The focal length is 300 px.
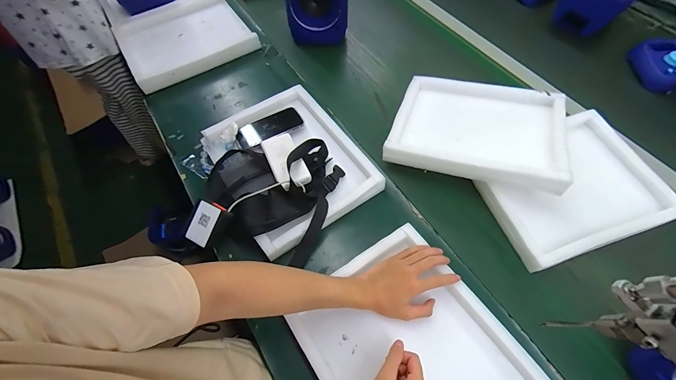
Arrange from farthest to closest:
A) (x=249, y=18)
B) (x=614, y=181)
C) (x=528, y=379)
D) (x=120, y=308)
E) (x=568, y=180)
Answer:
(x=249, y=18)
(x=614, y=181)
(x=568, y=180)
(x=528, y=379)
(x=120, y=308)

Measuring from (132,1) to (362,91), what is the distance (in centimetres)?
85.2

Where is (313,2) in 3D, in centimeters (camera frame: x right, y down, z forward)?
(-6.9, -53.6, 84.6)

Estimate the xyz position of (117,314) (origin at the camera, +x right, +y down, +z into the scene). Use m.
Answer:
(-0.201, 0.114, 0.270)

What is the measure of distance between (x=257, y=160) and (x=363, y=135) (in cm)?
32.2

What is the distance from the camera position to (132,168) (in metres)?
1.636

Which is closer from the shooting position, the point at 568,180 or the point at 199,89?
the point at 568,180

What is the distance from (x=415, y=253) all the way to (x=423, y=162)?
203mm

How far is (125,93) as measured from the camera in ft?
4.112

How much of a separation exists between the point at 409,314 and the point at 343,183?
289mm

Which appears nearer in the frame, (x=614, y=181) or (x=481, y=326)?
(x=481, y=326)

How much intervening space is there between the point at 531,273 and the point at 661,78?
730 mm

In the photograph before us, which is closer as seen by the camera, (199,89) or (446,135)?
(446,135)

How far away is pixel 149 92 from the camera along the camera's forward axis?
830 millimetres

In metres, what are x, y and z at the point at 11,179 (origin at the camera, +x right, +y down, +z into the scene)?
(-1.771, -0.058, 1.606)

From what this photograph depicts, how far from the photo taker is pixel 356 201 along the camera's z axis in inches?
24.05

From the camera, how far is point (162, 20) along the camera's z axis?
944 mm

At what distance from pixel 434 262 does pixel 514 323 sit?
0.187 meters

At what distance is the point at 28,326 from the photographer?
0.703ft

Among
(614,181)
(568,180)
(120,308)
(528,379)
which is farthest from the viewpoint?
(614,181)

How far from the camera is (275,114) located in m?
0.733

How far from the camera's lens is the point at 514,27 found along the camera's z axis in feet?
3.742

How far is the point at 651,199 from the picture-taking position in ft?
2.166
